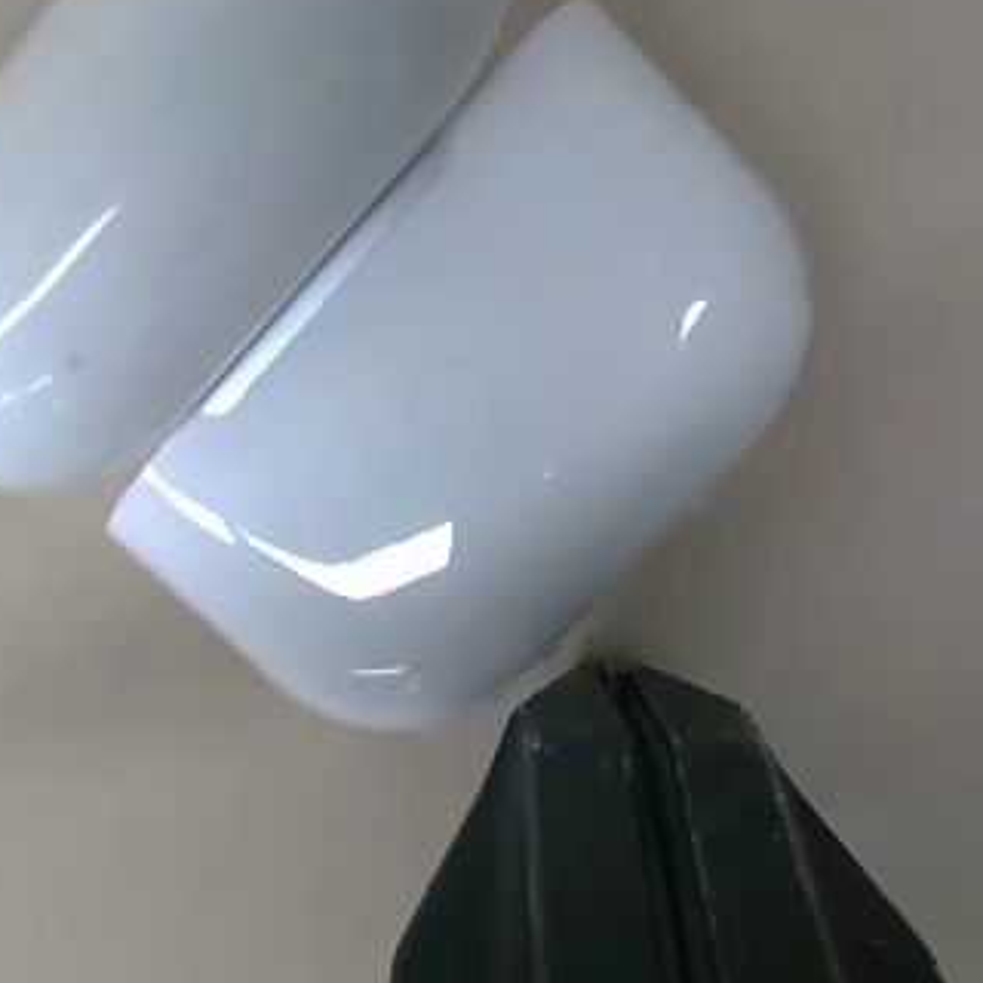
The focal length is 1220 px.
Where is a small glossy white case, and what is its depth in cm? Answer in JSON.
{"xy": [422, 376], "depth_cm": 7.4}
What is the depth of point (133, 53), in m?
0.062
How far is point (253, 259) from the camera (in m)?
0.068
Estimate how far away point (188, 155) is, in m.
0.064
